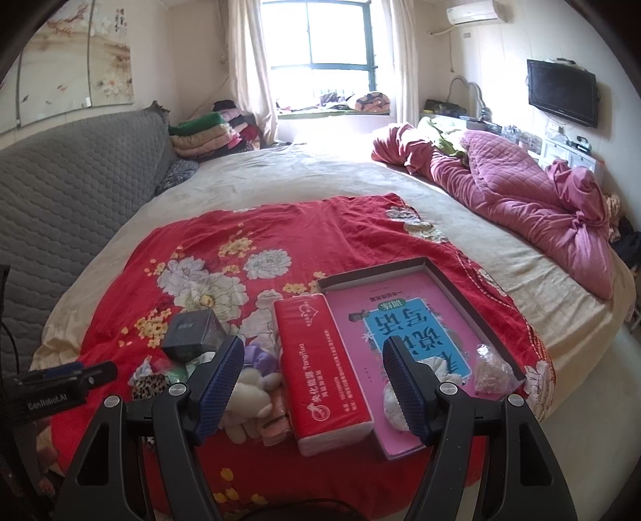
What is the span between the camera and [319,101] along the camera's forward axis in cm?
278.3

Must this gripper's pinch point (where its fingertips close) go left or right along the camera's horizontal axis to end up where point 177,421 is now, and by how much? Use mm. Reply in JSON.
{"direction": "left", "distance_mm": 43}

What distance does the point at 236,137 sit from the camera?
67.50 inches

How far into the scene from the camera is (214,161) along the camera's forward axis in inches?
60.61

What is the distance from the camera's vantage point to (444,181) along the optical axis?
2.641ft

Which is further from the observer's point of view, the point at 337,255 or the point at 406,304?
the point at 337,255

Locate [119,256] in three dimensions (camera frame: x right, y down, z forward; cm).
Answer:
(-63.9, -6.0, 62.2)

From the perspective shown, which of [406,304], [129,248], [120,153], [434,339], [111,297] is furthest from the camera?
[120,153]

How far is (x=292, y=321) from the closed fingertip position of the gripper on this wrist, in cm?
15.9

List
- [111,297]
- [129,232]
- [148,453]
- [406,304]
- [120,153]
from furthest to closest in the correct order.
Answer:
[120,153], [129,232], [111,297], [406,304], [148,453]

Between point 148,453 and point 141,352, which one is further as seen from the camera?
point 141,352

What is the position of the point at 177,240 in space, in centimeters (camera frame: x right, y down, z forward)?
(-40.0, -9.8, 63.2)

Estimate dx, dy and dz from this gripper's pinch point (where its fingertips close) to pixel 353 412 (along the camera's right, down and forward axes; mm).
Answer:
(34, 89, 69)

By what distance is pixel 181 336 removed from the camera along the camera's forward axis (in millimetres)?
309

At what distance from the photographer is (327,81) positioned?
8.971 feet

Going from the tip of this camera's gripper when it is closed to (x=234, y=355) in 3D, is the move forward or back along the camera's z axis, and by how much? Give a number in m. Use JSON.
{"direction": "back", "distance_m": 0.025}

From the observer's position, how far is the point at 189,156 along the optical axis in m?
1.59

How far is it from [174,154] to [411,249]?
1.83 metres

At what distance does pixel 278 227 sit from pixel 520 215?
0.71m

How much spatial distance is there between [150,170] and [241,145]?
2.747 ft

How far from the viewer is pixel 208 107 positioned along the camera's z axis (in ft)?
6.80

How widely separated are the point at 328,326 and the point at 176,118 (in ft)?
9.22

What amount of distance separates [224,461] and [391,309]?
33.8 centimetres

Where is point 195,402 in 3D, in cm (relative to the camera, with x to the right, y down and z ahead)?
(-4.0, 4.3, 6.8)

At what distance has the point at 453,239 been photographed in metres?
0.56

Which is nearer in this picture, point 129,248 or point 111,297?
point 111,297

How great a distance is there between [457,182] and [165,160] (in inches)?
67.78
